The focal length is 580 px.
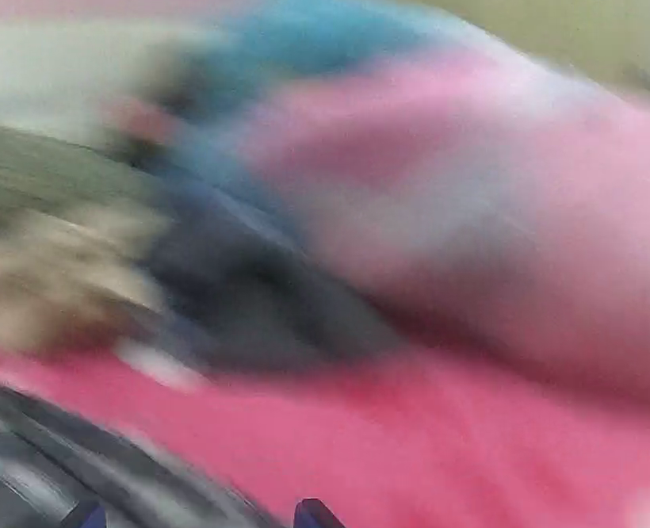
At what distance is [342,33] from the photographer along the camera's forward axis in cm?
69.8

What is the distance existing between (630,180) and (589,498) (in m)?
0.303

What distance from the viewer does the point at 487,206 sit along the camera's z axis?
56.3 cm

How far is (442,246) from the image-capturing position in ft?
1.899

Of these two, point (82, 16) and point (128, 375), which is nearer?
point (128, 375)

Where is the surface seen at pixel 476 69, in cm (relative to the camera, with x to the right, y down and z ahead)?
(17.8, -22.3, 64.0)

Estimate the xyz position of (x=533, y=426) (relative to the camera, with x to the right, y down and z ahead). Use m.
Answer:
(0.210, 0.149, 0.547)

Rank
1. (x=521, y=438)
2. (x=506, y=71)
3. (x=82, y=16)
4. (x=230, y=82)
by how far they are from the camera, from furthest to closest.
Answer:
(x=82, y=16), (x=230, y=82), (x=506, y=71), (x=521, y=438)

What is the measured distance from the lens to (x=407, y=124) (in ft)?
2.006

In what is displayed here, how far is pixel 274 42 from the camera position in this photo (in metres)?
0.746

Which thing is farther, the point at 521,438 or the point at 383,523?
the point at 521,438

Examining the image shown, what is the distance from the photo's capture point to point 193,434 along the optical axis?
501 millimetres

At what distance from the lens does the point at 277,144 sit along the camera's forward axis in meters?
0.676

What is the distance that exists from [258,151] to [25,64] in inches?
26.19

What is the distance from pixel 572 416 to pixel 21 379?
57.6cm

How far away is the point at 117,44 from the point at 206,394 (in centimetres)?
96.2

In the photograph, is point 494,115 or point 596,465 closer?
point 596,465

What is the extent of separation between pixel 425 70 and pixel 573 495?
46.2 centimetres

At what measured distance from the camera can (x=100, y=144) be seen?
1197 mm

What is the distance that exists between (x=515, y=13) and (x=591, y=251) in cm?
166.3

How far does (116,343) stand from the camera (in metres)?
0.566

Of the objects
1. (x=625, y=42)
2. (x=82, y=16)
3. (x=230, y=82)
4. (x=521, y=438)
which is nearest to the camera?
(x=521, y=438)

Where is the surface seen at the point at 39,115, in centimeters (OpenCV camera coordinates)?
(-55.1, -31.9, 107.3)
